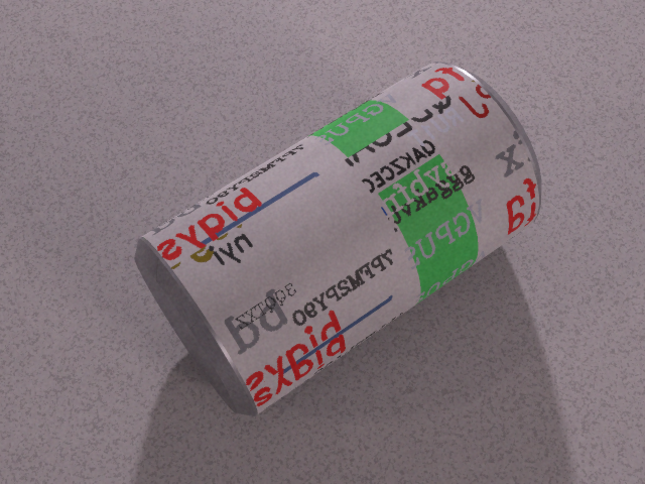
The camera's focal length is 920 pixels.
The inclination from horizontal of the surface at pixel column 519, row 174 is 53°.
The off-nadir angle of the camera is 29°.
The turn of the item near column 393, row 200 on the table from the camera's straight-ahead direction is 59°.
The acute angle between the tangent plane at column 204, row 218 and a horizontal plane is 27°.
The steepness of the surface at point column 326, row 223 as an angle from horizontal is 17°.
